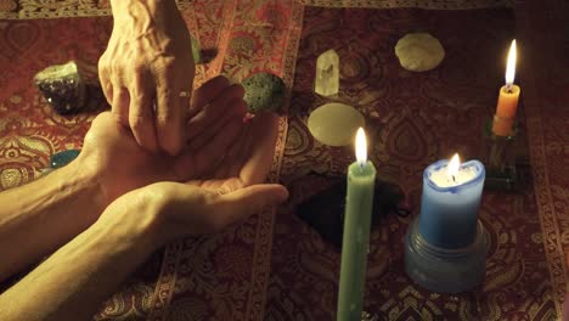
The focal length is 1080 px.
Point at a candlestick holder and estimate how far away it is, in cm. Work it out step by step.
Location: (445, 262)
Endpoints: (405, 258), (485, 265)
Size in pixels = √((485 − 405)² + (265 − 258)²) = 80 px
True size ≈ 7.2 cm
Distance = focal length × true size ÷ size in pixels = 1080 × 7.2 ÷ 80 = 97.2 cm
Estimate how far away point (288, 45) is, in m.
1.268
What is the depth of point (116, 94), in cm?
102.3
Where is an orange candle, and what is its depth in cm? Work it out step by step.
Location: (507, 99)
Endpoints: (502, 135), (514, 40)
Size in pixels = √((514 − 502)² + (135 − 40)²) = 96 px
True size ≈ 8.8 cm
Distance = focal length × true size ÷ size in pixels = 1080 × 8.8 ÷ 96 = 99.0 cm
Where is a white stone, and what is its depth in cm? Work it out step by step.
Location: (334, 124)
Endpoints: (308, 125), (364, 122)
Size in pixels = √((364 − 308)² + (125 − 122)²) = 56 px
True size ≈ 5.9 cm
Distance = focal length × true size ÷ size in pixels = 1080 × 5.9 ÷ 56 = 113.8 cm
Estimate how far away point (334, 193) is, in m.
1.044
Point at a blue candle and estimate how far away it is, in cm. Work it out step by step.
Location: (451, 203)
Endpoints: (443, 247), (457, 156)
Size in pixels = √((457 − 443)² + (247 − 156)²) = 92 px
True size ≈ 7.9 cm
Distance = focal length × true size ÷ size in pixels = 1080 × 7.9 ÷ 92 = 92.7 cm
